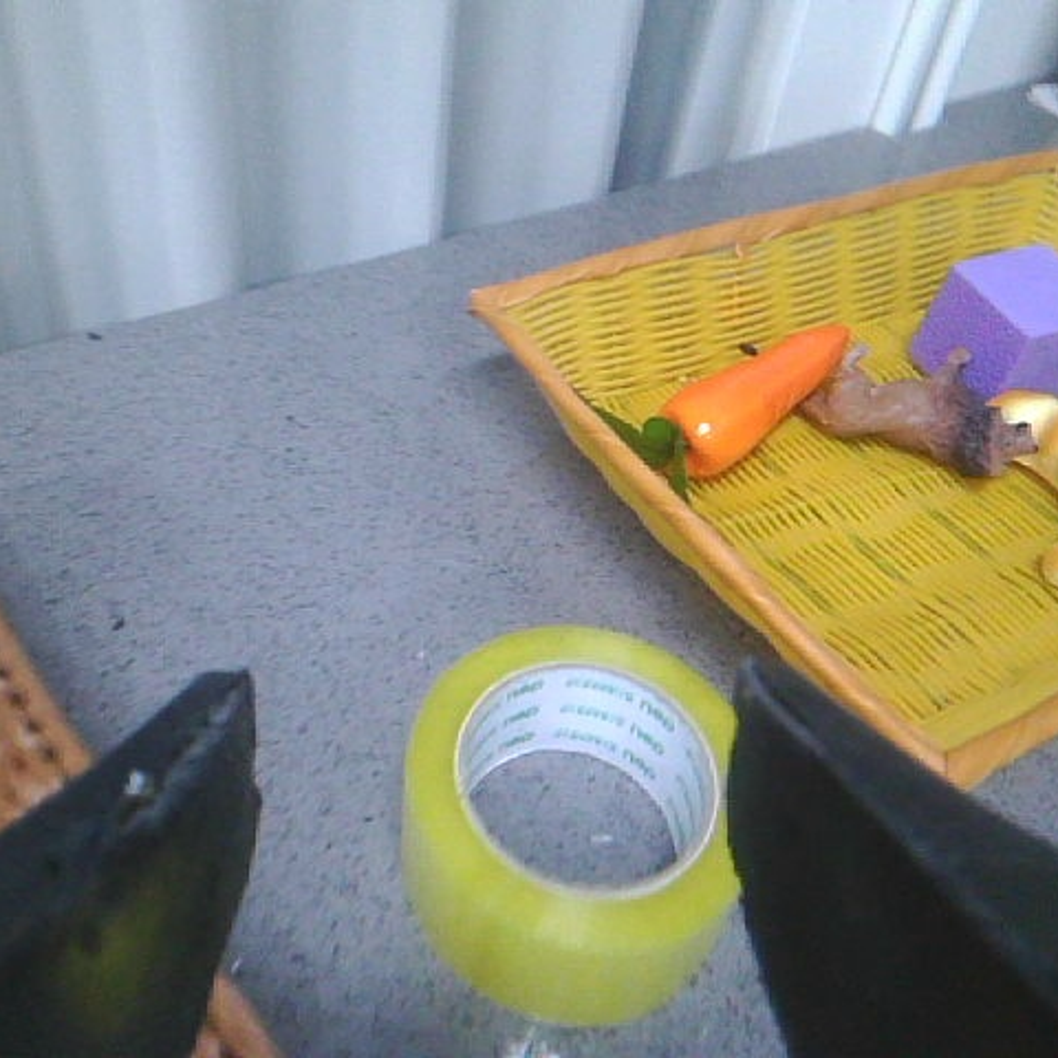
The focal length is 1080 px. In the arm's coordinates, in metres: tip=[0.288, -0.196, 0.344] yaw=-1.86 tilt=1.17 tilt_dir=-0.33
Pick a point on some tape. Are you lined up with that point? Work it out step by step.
Tape: at (565, 953)
Spot straight below the gripper: below the picture
Error right in the picture ≈ 0.046 m
Error up in the picture ≈ 0.067 m
Picture right, in the arm's axes = (cos(yaw), sin(yaw)) = (cos(-1.86), sin(-1.86)) = (-0.285, -0.958)
Picture up, in the arm's axes = (-sin(yaw), cos(yaw)) = (0.958, -0.285)
Move = error right * picture right + error up * picture up = 0.046 * (-0.285, -0.958) + 0.067 * (0.958, -0.285) = (0.051, -0.063) m
Target = tip + move = (0.288, -0.196) + (0.051, -0.063) = (0.339, -0.259) m
Length of the move = sqrt(0.051^2 + (-0.063)^2) = 0.081 m
Lined up (within 0.02 m)? 0.081 >= 0.02, so no
